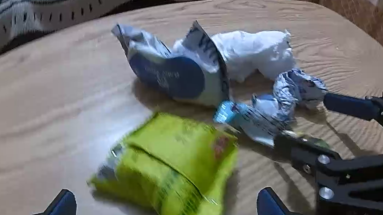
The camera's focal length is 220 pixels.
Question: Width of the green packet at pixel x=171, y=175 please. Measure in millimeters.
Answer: In reality, the green packet at pixel x=171, y=175 is 68 mm wide.

